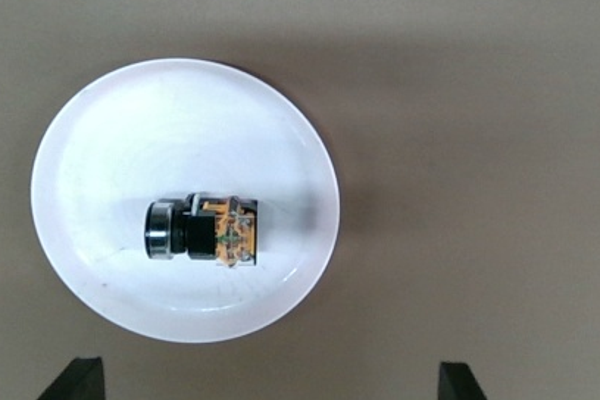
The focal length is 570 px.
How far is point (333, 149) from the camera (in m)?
0.35
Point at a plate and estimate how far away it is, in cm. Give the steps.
Pixel: (168, 128)
Edges: (31, 200), (338, 200)
Apparent size = 338 - 31 = 307 px
True size ≈ 18.4 cm
Depth = focal length * true size / apparent size = 570 * 18.4 / 307 = 34.2 cm
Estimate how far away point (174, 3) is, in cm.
32.3
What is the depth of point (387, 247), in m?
0.37
